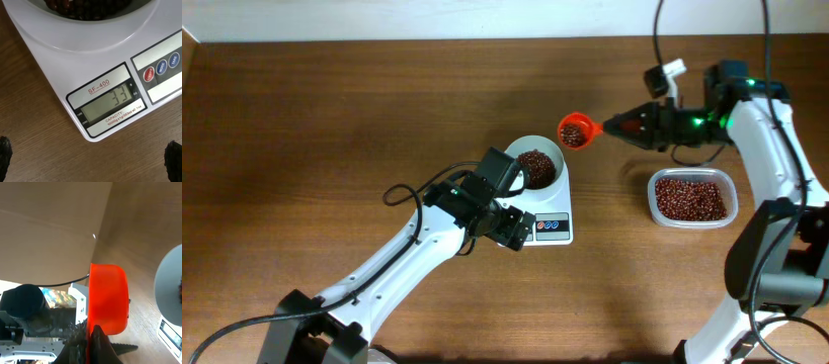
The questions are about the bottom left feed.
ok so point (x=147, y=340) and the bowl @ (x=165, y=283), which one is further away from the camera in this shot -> point (x=147, y=340)
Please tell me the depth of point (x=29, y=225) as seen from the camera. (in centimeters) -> about 92.4 centimeters
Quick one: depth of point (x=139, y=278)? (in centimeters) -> about 49.3 centimeters
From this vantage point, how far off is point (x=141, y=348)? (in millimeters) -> about 429 millimeters
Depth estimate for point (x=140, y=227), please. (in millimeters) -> about 541 millimeters
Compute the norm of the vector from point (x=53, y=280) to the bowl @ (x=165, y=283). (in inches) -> about 34.2 inches
